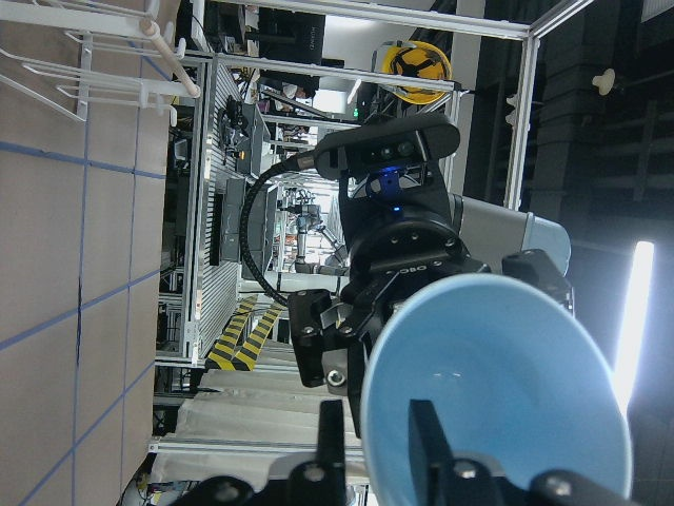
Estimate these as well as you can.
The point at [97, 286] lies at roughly 0.87 meters from the camera.
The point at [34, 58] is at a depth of 0.63 meters.
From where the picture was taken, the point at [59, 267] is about 0.73 meters away.
